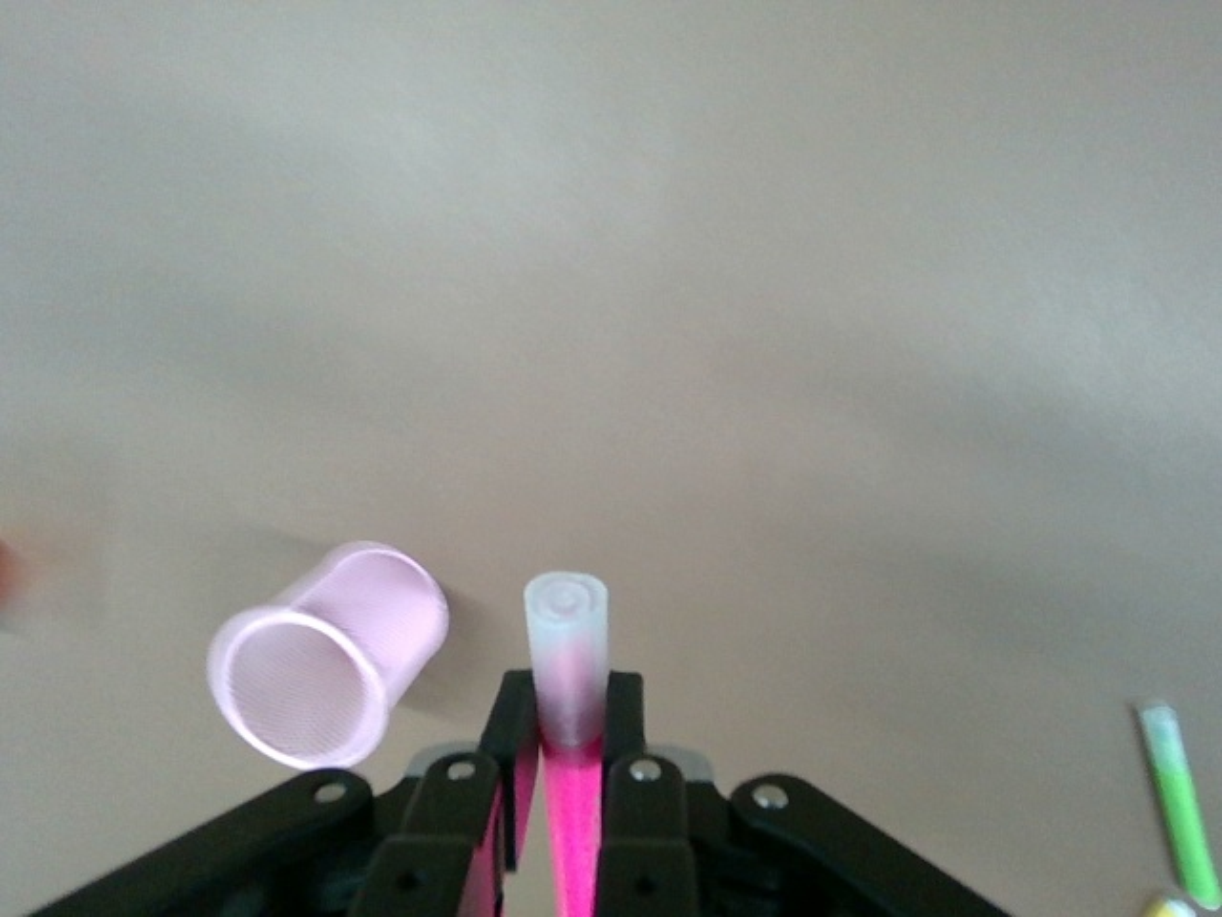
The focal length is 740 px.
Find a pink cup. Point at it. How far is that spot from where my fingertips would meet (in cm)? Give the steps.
Where the fingertips would meet: at (570, 746), depth ≈ 16.4 cm
Pink cup: at (312, 669), depth ≈ 44.2 cm
Forward = object depth - fingertip depth = 44.2 - 16.4 = 27.8 cm
Right of the fingertips ≈ -17.3 cm
Down from the fingertips ≈ 6.0 cm
Distance = sqrt(forward^2 + right^2 + down^2) = sqrt(27.8^2 + (-17.3)^2 + 6.0^2) = 33.3 cm
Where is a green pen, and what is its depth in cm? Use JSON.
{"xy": [1159, 725], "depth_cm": 41.4}
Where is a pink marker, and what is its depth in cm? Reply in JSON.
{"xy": [566, 602], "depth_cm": 13.8}
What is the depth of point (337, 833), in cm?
10.5
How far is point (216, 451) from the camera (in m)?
0.457
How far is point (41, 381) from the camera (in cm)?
46.1
